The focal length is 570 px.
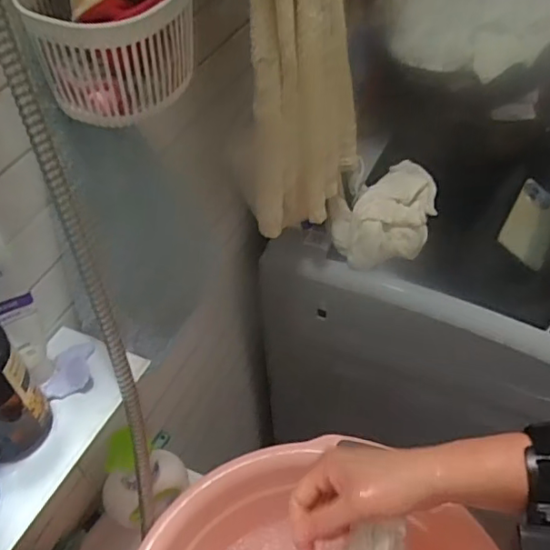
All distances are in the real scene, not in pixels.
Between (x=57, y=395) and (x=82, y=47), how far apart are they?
0.270 metres

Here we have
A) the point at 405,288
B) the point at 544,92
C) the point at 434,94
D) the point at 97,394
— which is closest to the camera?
the point at 97,394

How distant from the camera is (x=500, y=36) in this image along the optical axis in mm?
778

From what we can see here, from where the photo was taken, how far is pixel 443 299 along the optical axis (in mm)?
731

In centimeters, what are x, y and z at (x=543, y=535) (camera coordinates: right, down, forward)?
(18.3, 17.8, 38.1)

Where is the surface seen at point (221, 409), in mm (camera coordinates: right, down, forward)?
(-91, 229, 945)

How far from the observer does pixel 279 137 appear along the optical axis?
59.8 cm

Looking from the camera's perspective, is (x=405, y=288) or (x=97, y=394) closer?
(x=97, y=394)

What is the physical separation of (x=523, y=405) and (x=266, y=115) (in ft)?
1.831

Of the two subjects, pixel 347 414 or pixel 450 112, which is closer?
pixel 450 112

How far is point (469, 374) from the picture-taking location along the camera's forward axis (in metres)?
0.791

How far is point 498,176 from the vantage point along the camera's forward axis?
0.947m

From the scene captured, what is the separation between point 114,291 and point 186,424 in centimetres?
40.4

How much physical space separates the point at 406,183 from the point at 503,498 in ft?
1.508

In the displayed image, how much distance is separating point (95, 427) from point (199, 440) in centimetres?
49.0

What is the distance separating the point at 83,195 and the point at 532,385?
59.8 cm

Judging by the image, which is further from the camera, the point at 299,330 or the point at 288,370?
the point at 288,370

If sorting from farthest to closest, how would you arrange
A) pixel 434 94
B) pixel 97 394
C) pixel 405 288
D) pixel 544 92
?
pixel 544 92, pixel 434 94, pixel 405 288, pixel 97 394

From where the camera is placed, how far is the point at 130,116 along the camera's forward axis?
17.06 inches

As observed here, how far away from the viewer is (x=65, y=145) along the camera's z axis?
1.501 feet

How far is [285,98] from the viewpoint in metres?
0.577

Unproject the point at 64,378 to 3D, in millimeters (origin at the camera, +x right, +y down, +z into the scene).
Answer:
(-180, 89, 475)

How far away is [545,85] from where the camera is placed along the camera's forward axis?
3.019ft
